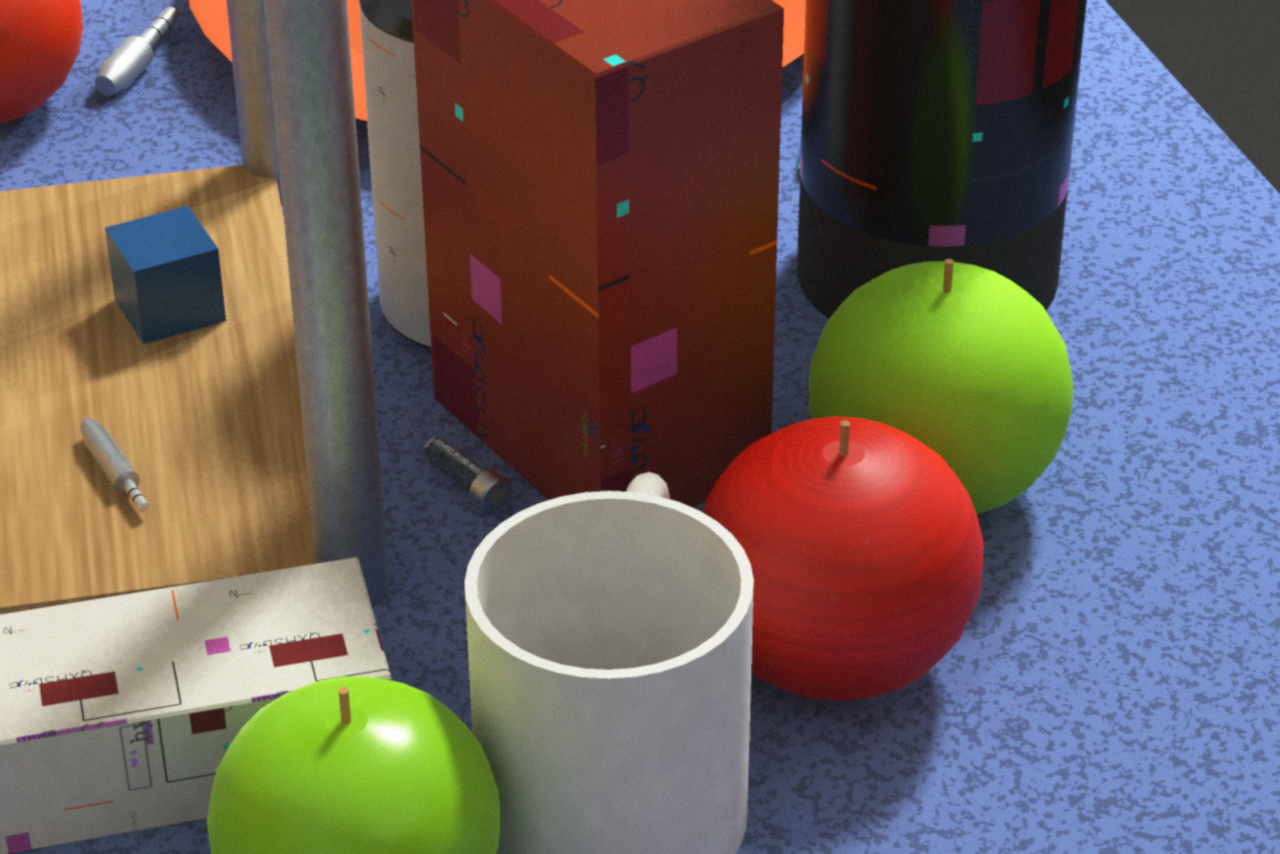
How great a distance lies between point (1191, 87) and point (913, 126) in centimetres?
144.7

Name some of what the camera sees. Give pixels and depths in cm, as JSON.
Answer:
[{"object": "bolt", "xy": [470, 476], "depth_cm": 89.4}, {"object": "block", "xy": [166, 274], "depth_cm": 93.5}]

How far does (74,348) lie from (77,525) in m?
0.091

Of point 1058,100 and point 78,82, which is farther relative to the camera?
point 78,82

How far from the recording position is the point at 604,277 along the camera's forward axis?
32.34 inches

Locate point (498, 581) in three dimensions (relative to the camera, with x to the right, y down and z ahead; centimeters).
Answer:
(-3.7, 4.0, 76.5)

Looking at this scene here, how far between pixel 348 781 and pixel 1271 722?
0.268 m

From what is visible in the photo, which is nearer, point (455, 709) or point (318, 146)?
point (318, 146)

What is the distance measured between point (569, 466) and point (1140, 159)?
0.939ft

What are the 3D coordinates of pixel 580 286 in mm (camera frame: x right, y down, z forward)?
(-17, -39, 830)

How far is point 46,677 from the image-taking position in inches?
30.57

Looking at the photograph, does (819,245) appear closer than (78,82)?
Yes

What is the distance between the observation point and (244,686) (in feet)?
2.537

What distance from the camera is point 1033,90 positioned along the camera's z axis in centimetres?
91.1

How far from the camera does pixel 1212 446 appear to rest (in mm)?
919

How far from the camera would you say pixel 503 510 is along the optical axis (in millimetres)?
895

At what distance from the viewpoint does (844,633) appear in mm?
784

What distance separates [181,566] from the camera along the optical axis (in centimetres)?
85.8
